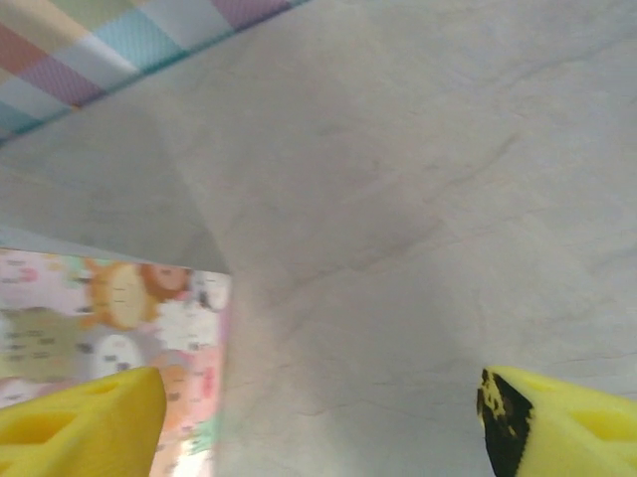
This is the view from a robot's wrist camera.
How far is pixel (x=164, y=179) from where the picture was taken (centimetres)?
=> 51.7 centimetres
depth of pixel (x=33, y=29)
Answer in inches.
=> 20.6 inches
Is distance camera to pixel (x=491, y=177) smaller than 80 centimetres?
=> Yes
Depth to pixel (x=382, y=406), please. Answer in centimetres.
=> 33.6 centimetres
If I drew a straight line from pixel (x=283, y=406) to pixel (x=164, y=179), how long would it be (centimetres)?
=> 32.6 centimetres
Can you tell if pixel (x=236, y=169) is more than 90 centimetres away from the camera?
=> No
